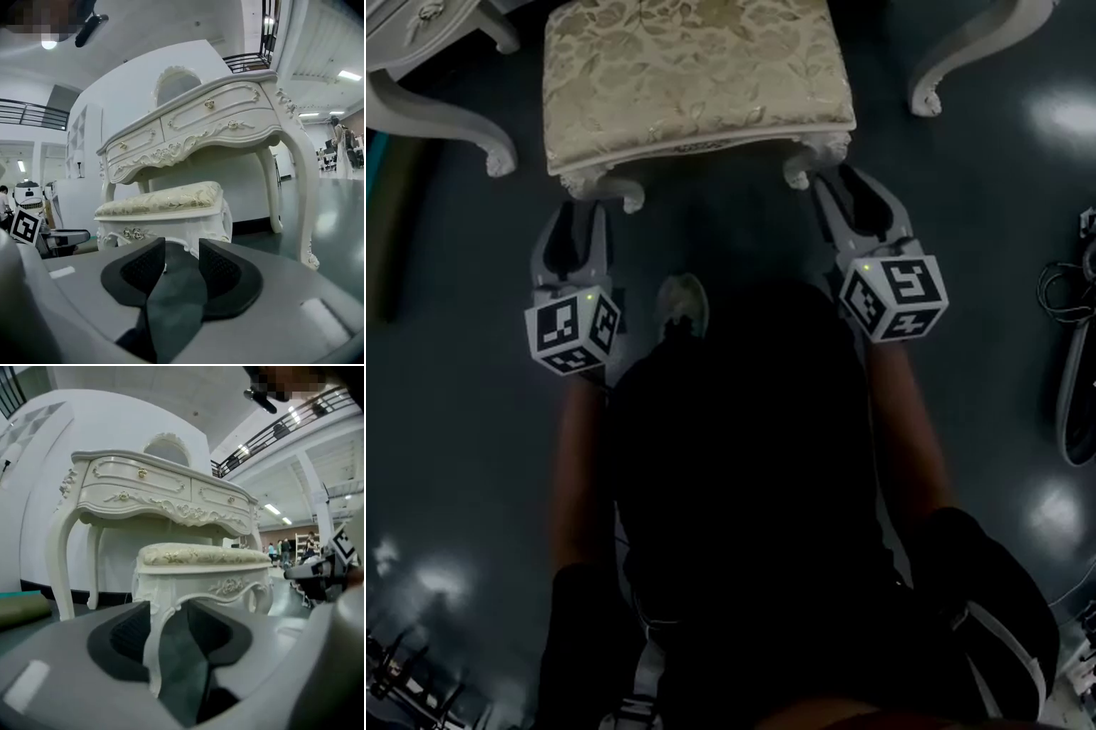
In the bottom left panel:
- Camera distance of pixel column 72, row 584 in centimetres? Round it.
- 48 centimetres
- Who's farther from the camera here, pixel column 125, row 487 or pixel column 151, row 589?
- Pixel column 125, row 487
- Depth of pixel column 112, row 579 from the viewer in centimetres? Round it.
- 61 centimetres
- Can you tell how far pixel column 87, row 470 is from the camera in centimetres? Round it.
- 23 centimetres
